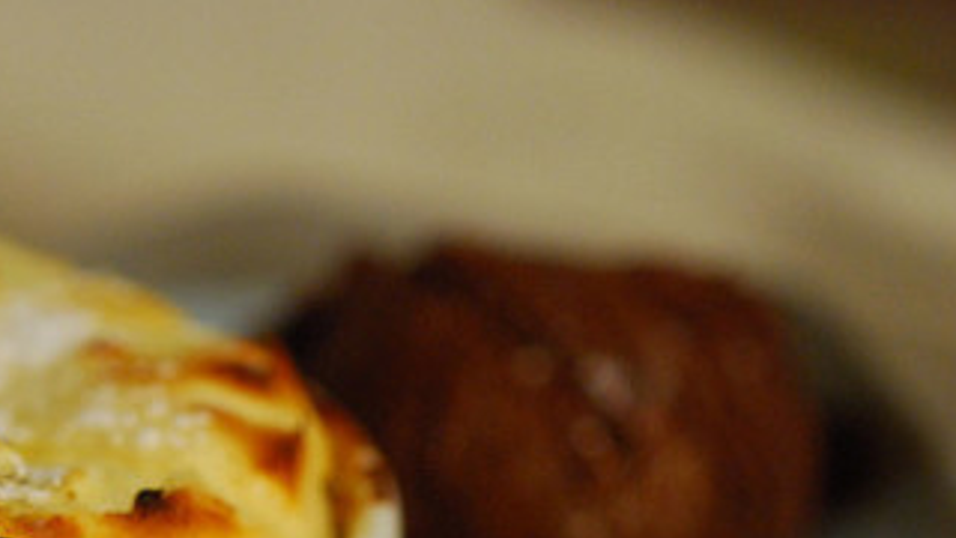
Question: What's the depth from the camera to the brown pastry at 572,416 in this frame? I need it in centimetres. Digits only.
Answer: 30.7

